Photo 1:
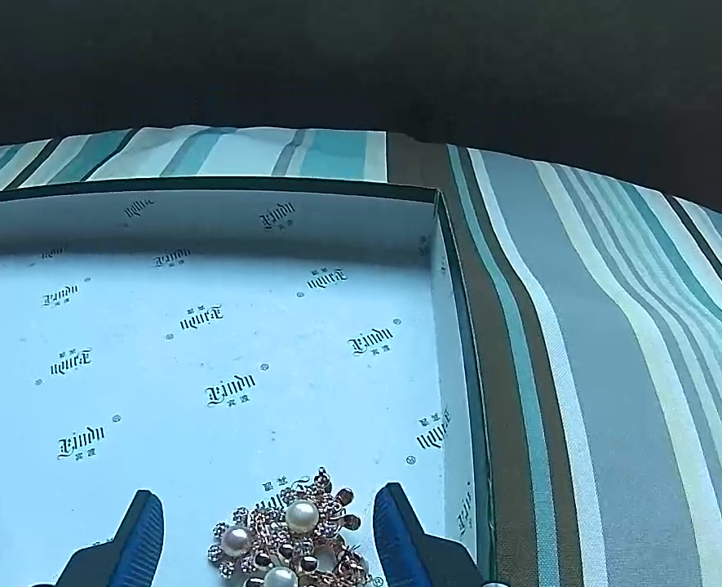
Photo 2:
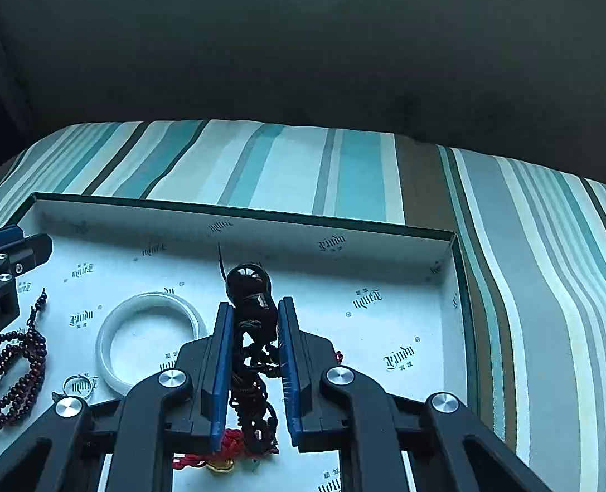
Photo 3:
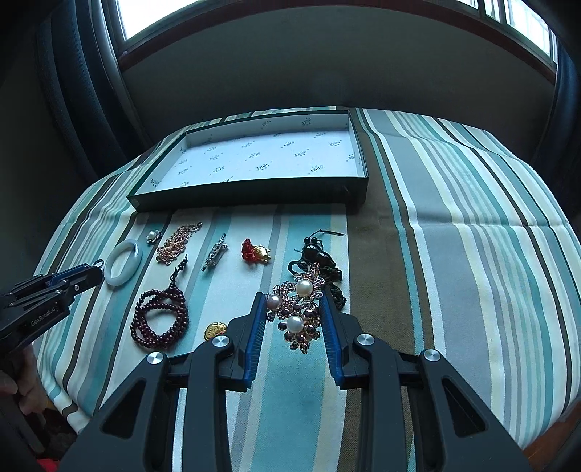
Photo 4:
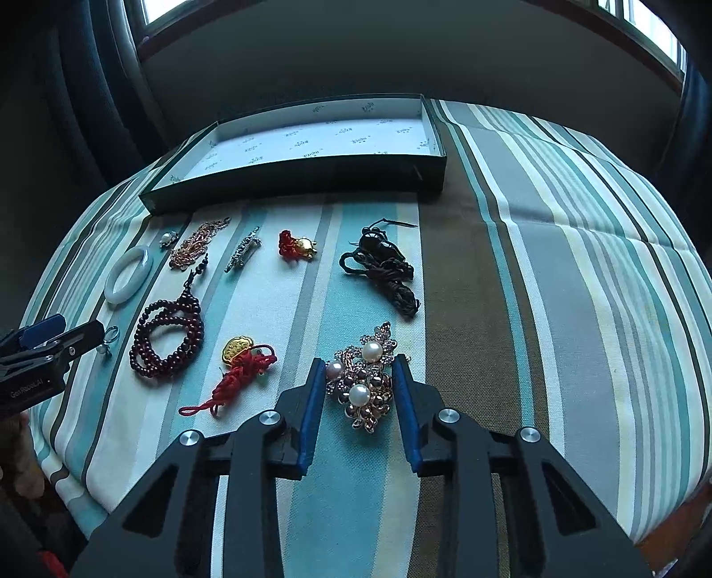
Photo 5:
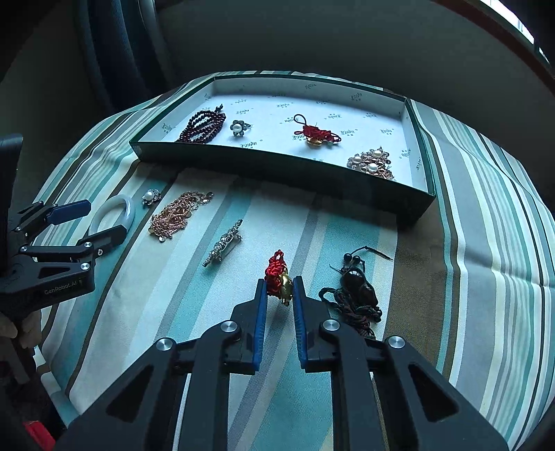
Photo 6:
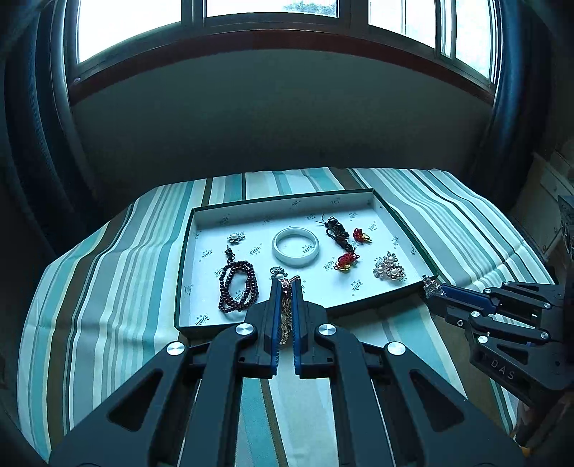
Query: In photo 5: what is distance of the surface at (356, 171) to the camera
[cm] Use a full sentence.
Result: The distance between the lens and the surface at (356, 171) is 14.4 cm.
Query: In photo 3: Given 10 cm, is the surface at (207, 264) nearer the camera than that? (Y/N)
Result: N.
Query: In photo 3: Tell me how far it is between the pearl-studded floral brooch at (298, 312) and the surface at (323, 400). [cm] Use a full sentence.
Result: As the crow flies, the pearl-studded floral brooch at (298, 312) to the surface at (323, 400) is 7.2 cm.
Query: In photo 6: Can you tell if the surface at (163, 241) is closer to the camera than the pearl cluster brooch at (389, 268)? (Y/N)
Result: N.
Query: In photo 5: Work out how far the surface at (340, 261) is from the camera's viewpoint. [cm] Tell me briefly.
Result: The surface at (340, 261) sits 14.7 cm from the camera.
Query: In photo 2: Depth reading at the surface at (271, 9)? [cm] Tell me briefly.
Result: The depth of the surface at (271, 9) is 44.5 cm.
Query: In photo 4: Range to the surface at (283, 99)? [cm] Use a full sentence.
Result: From where the picture was taken, the surface at (283, 99) is about 63.5 cm away.
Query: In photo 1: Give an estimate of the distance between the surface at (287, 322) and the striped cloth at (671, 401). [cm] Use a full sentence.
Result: The 3D distance between the surface at (287, 322) and the striped cloth at (671, 401) comes to 17.9 cm.
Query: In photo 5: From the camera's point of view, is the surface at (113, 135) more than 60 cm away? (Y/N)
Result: N.
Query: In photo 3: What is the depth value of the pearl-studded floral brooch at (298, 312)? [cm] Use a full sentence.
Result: The depth of the pearl-studded floral brooch at (298, 312) is 11.8 cm.
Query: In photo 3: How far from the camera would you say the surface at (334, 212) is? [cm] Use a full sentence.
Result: The surface at (334, 212) appears at a camera distance of 22.7 cm.
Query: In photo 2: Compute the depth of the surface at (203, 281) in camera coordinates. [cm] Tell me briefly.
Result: The camera depth at the surface at (203, 281) is 21.3 cm.
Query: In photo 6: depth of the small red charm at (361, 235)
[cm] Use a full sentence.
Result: The small red charm at (361, 235) appears at a camera distance of 33.1 cm.
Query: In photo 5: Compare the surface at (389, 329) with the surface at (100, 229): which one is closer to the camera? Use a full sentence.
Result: Between the surface at (100, 229) and the surface at (389, 329), the nearer to the camera turns out to be the surface at (389, 329).
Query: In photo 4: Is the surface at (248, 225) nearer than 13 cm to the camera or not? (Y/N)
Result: N.
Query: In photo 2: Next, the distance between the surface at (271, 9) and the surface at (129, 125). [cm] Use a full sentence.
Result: The surface at (271, 9) and the surface at (129, 125) are 29.1 cm apart.
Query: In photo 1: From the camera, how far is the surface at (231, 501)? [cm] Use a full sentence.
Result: Looking through the camera, the surface at (231, 501) is about 14.4 cm away.
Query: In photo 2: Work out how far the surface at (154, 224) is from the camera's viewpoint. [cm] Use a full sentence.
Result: From where the picture was taken, the surface at (154, 224) is about 22.4 cm away.
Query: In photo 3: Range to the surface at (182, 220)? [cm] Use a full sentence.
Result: The surface at (182, 220) has a depth from the camera of 25.5 cm.
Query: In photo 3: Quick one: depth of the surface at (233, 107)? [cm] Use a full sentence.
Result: The surface at (233, 107) has a depth from the camera of 70.7 cm.
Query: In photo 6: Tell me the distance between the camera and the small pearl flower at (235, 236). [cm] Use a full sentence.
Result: From the lens, the small pearl flower at (235, 236) is about 33.6 cm away.
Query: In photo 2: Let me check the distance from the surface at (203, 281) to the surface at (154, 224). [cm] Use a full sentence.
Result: The segment joining the surface at (203, 281) and the surface at (154, 224) has a length of 5.7 cm.
